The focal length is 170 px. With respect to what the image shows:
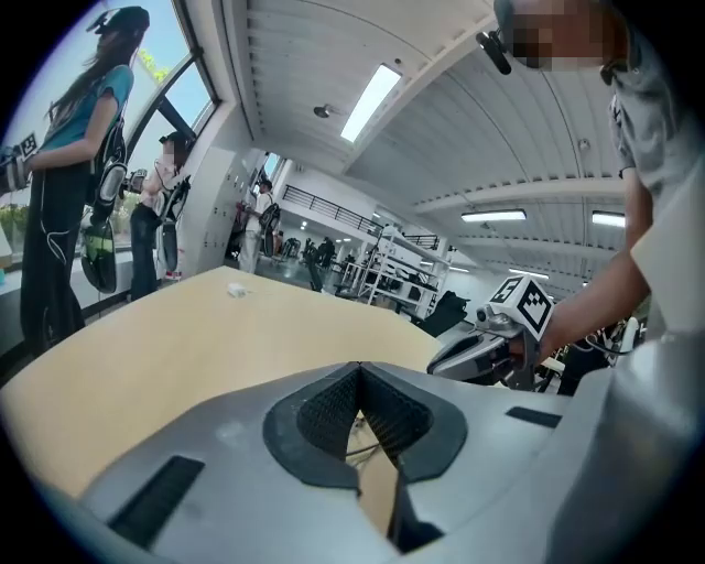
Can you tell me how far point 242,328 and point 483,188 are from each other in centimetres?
348.7

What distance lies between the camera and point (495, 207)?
2467 mm

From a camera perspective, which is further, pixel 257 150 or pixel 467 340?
pixel 257 150

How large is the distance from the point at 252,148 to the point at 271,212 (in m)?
1.83

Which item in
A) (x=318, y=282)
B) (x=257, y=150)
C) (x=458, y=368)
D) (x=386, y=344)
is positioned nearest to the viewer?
(x=458, y=368)

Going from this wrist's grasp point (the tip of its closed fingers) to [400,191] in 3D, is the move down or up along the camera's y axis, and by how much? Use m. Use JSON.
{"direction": "up", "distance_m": 2.114}

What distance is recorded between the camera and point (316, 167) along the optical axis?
3.04 metres

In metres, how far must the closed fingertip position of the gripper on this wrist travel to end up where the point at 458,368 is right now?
0.13

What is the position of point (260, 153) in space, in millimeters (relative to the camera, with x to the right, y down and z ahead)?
(-2249, -2980, 3028)

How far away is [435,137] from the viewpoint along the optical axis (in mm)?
1674

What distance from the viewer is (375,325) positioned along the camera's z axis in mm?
679

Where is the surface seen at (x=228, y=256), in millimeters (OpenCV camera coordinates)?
(-2618, -507, 2913)

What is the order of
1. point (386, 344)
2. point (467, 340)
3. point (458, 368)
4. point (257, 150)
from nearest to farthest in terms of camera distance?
1. point (458, 368)
2. point (467, 340)
3. point (386, 344)
4. point (257, 150)

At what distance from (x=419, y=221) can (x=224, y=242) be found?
442.9 centimetres

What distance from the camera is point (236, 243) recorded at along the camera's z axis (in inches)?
120.06

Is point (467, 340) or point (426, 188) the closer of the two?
point (467, 340)

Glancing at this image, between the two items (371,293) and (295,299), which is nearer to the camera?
(295,299)

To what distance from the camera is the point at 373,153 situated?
8.212 feet

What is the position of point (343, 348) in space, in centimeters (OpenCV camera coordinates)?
(-3.4, 17.0, 39.9)

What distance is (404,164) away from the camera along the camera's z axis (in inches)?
99.58

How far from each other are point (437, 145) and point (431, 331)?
7.999ft

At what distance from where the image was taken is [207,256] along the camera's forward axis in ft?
6.03

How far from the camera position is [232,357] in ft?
0.72

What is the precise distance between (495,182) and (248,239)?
3941 mm

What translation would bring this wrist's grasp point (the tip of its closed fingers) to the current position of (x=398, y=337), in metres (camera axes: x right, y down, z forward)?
(0.152, 0.167, 0.509)

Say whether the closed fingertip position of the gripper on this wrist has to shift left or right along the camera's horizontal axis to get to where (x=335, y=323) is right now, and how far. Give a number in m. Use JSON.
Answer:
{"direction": "left", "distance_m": 0.080}

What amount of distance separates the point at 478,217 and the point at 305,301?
3392 millimetres
